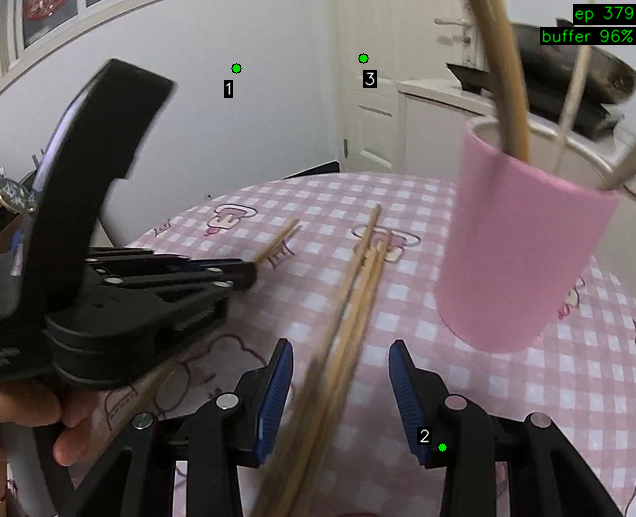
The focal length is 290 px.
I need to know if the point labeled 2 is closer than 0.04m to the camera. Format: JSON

{"value": false}

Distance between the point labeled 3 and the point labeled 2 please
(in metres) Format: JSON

{"value_m": 1.456}

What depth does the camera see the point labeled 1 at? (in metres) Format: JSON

{"value_m": 1.155}

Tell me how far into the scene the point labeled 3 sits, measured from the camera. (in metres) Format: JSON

{"value_m": 1.122}

